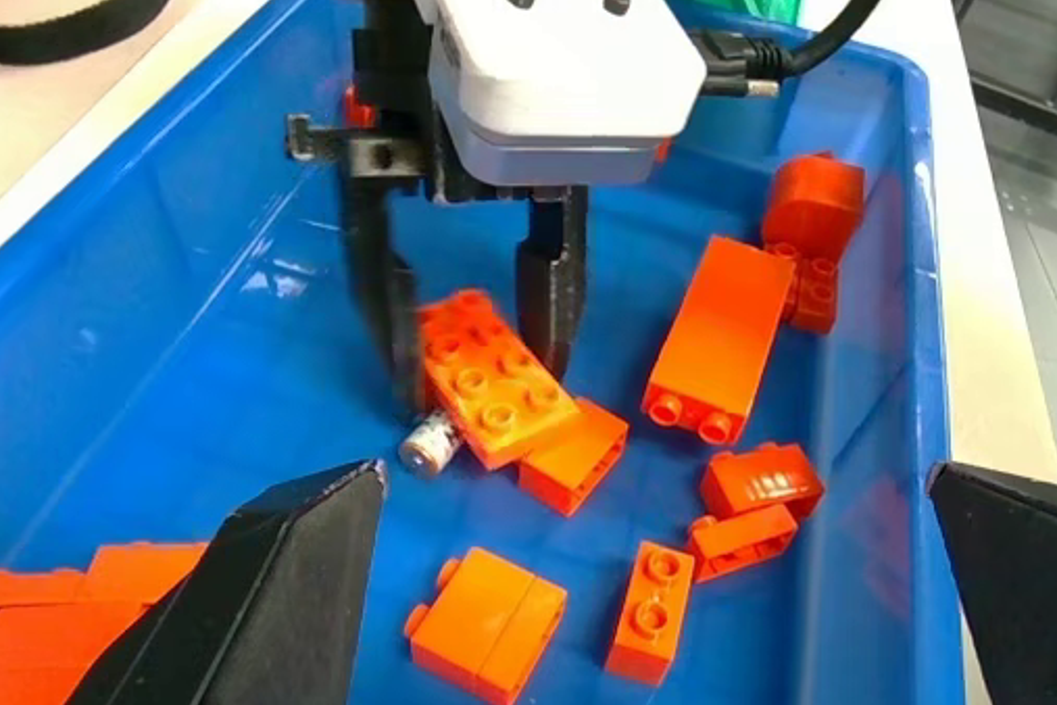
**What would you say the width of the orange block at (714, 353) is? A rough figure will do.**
About 29 millimeters.

